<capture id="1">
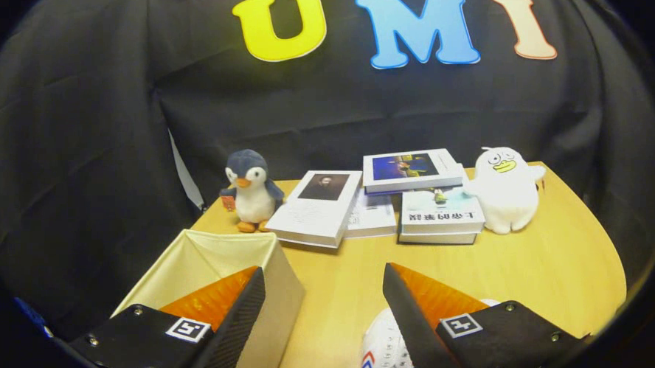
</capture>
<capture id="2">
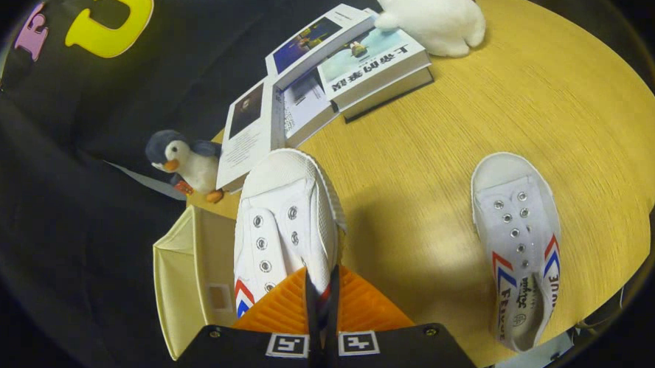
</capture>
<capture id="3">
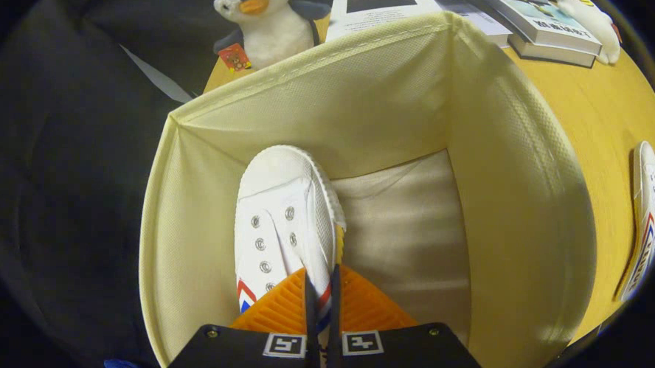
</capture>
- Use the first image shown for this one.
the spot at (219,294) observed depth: 10.6 cm.
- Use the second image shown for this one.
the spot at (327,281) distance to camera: 12.0 cm.
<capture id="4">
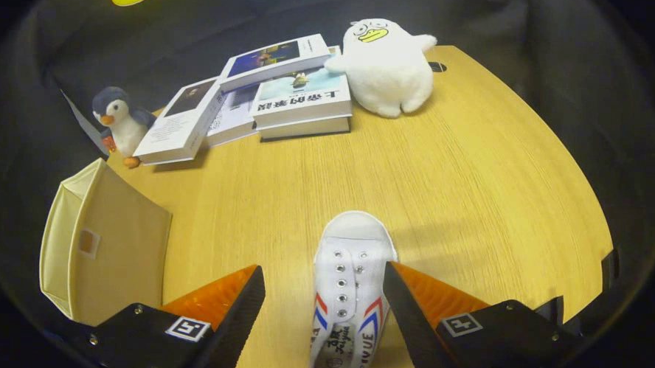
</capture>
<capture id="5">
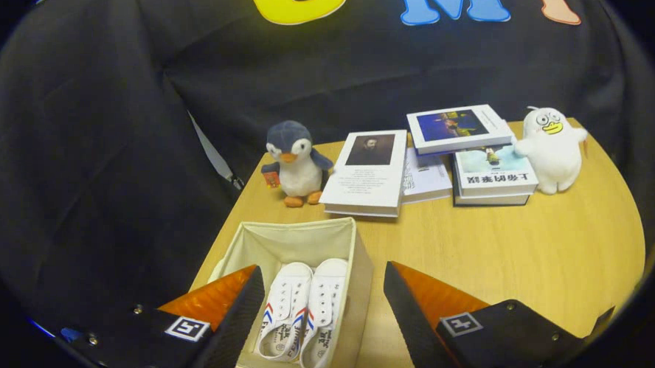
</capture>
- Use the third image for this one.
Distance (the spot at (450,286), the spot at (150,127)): 92.4 cm.
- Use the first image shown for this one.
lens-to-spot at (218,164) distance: 99.9 cm.
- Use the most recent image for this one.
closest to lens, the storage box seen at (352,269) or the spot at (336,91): The storage box seen at (352,269).
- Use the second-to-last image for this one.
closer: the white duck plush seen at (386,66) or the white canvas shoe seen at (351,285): The white canvas shoe.
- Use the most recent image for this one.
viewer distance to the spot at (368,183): 50.1 cm.
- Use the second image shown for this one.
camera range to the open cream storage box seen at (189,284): 34.0 cm.
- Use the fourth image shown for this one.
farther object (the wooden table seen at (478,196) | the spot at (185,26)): The spot at (185,26).
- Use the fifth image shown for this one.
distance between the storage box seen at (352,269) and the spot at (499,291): 28.0 cm.
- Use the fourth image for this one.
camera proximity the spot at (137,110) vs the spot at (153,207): The spot at (153,207).
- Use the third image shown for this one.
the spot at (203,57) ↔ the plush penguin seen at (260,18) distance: 57.8 cm.
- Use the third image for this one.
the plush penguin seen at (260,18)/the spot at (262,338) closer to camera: The spot at (262,338).
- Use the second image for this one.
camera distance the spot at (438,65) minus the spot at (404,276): 5.2 cm.
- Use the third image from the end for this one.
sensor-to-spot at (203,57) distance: 63.7 cm.
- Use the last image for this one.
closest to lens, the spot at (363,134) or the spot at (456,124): The spot at (456,124).
